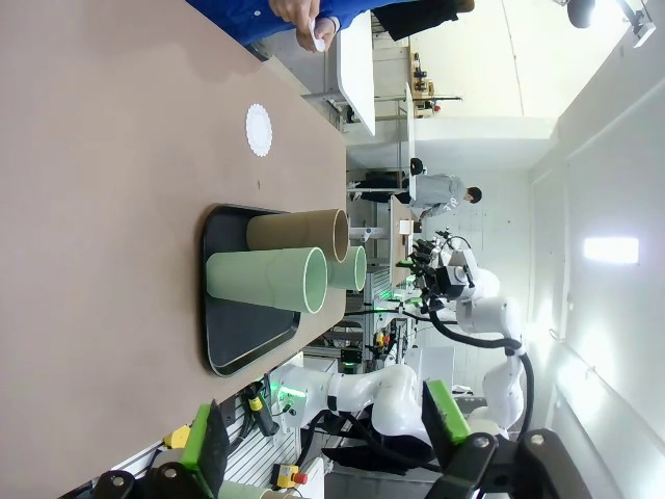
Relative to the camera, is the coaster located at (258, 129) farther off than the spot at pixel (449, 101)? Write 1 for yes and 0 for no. 0
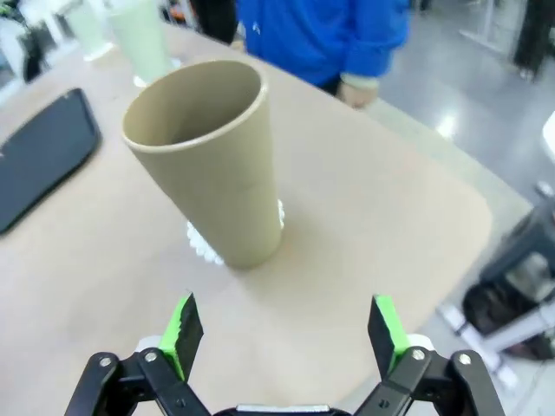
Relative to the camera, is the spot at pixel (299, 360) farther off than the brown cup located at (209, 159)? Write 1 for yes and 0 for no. 1
